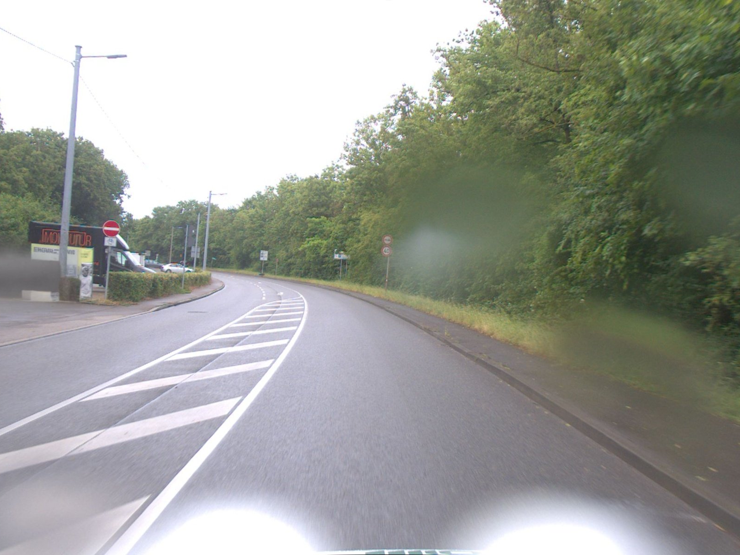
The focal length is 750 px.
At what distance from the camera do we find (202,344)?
1615 centimetres

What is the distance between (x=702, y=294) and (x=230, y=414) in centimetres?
790

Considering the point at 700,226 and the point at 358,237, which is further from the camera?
the point at 358,237

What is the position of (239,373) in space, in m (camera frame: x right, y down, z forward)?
(-2.02, 1.41, 11.62)

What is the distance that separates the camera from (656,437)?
21.8 ft

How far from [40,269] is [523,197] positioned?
17514mm

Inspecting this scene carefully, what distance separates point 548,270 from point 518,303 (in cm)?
375

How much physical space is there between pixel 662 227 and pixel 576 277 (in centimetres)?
643

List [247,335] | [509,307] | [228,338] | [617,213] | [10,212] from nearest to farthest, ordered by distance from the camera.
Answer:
1. [617,213]
2. [228,338]
3. [247,335]
4. [509,307]
5. [10,212]

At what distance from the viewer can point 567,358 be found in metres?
12.8

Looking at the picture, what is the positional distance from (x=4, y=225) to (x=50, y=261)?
36334mm

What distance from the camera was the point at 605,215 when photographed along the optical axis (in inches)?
549

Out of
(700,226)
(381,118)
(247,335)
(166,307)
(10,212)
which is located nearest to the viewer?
(700,226)

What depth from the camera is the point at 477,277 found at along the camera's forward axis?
28.1 meters

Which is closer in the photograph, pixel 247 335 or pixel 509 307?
pixel 247 335

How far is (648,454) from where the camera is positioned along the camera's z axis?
625 cm

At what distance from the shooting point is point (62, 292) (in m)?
27.6

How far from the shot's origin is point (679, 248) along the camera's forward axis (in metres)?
12.4

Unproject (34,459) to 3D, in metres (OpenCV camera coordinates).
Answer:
(-2.71, 1.41, 6.11)

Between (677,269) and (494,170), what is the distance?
14.8 m

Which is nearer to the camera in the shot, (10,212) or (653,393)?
(653,393)

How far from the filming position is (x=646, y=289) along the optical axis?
47.0ft

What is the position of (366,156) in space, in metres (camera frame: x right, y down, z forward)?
(-0.38, -11.01, 70.95)
